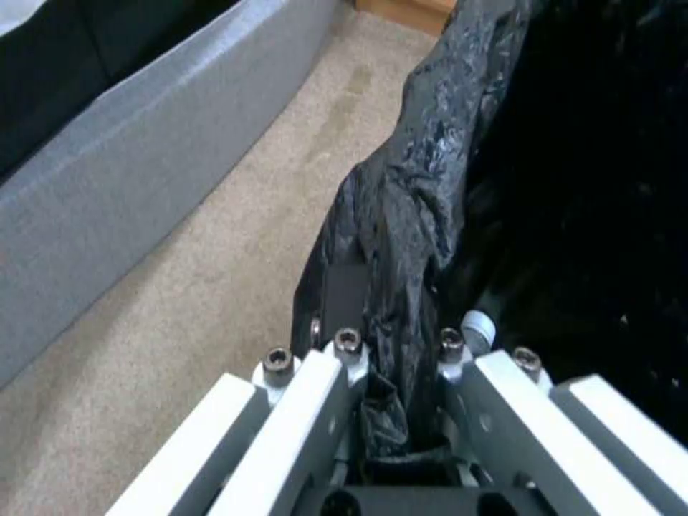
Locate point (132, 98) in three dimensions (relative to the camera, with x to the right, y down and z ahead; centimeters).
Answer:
(-25.9, -14.5, 42.3)

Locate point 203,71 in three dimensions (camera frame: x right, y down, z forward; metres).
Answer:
(-0.196, -0.193, 0.483)

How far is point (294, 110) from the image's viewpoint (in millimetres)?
721

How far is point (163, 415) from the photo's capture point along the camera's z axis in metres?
0.429

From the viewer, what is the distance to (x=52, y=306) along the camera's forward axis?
1.404ft

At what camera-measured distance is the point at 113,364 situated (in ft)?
1.478

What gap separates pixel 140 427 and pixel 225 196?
11.68 inches

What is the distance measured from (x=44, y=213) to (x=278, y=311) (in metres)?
0.282

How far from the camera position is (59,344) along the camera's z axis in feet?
1.488

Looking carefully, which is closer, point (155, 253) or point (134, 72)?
point (134, 72)

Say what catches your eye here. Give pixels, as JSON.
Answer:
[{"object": "black liner", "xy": [408, 216]}]

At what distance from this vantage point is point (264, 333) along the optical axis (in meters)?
0.492

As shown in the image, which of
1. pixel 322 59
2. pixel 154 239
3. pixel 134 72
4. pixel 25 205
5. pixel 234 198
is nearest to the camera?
pixel 25 205

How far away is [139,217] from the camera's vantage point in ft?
1.589

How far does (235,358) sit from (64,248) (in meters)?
0.223

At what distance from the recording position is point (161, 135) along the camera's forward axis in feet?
1.516

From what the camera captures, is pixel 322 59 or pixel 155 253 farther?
pixel 322 59

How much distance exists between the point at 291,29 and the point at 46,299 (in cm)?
48.7
